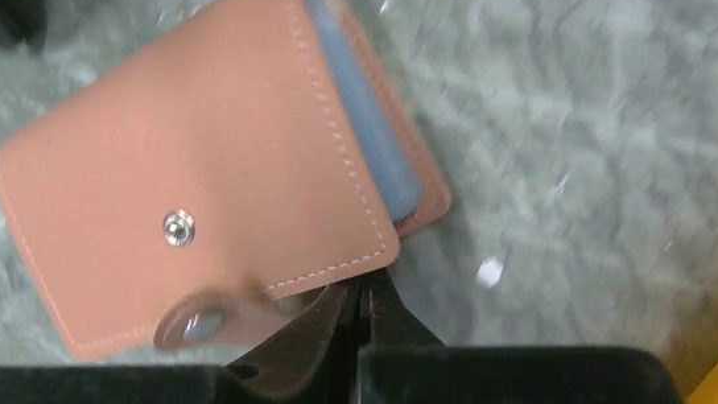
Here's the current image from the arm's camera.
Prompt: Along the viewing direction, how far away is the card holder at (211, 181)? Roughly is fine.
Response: About 12 cm.

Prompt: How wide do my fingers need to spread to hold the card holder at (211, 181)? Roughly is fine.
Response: Something like 7 cm.

